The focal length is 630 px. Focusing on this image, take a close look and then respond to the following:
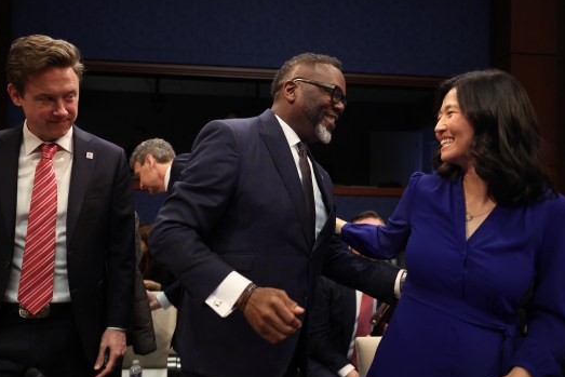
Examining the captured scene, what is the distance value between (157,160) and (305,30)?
2464mm

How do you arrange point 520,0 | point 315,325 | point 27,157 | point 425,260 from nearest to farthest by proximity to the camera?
point 425,260 < point 27,157 < point 315,325 < point 520,0

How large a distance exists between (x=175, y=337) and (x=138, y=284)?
0.32 metres

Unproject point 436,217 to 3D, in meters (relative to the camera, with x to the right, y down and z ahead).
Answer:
(0.35, 0.07, 1.45)

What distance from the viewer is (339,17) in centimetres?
575

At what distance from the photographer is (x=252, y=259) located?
1.49m

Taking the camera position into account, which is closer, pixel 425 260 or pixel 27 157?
pixel 425 260

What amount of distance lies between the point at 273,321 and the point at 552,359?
0.58 metres

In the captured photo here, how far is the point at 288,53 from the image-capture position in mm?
5704

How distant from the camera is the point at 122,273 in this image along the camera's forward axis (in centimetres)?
174

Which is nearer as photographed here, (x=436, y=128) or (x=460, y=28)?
(x=436, y=128)

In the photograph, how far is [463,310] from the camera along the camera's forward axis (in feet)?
4.44

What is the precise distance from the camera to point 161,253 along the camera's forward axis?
4.58ft

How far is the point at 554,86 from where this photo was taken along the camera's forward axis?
5.64 metres

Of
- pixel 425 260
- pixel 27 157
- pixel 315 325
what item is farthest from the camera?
pixel 315 325

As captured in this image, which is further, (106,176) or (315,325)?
(315,325)

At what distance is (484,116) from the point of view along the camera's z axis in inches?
56.1

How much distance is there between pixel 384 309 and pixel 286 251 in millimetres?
1054

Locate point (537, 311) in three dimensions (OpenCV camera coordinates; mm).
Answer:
(544, 263, 1356)

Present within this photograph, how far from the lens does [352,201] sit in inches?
229

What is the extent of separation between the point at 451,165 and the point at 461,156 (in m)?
0.08

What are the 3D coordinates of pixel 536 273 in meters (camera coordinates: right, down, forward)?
(0.55, 0.18, 1.37)

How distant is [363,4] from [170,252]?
488 cm
